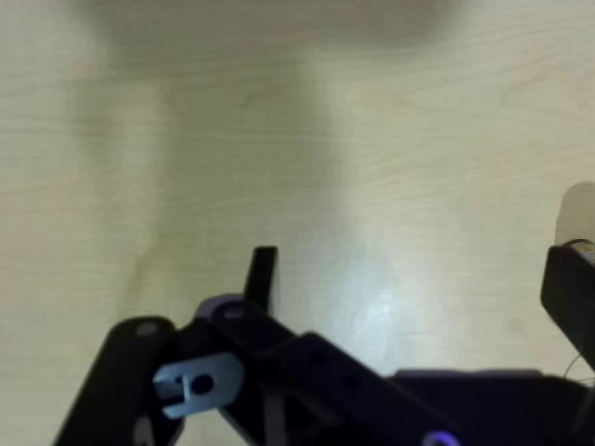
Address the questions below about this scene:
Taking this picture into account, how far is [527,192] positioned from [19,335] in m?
0.549

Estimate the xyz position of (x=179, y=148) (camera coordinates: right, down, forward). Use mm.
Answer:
(-111, -71, 471)

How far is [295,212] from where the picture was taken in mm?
487

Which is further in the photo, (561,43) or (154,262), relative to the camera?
(154,262)

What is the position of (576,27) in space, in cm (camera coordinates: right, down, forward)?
(24.8, -17.4, 42.3)

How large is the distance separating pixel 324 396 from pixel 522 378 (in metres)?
0.042

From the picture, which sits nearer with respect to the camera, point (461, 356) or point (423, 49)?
point (423, 49)

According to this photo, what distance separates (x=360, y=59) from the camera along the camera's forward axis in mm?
439

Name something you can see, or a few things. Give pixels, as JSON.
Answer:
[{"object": "bottle", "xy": [593, 256]}]

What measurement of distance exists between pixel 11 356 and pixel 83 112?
28.6 cm

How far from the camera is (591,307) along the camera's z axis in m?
0.130

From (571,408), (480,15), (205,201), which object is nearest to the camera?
(571,408)

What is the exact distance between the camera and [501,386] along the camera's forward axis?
93 millimetres

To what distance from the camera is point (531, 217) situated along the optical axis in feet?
1.570

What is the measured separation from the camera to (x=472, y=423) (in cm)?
8.4

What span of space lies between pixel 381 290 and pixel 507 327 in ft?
0.476

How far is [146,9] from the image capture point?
43.4 cm

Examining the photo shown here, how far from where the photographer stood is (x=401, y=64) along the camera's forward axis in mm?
439
